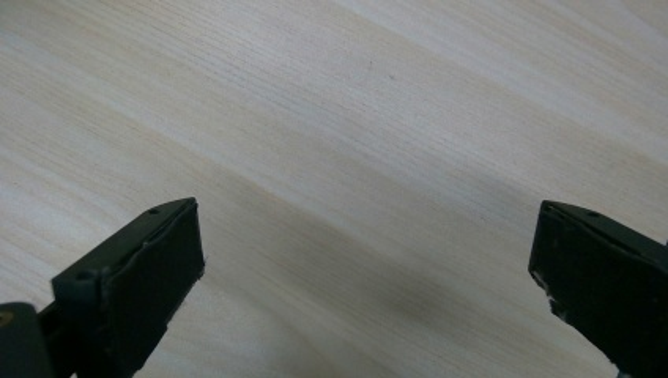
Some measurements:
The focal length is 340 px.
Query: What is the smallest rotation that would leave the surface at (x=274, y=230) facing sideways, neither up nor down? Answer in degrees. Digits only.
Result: 90
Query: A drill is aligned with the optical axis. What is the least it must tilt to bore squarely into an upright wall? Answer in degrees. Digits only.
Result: 83
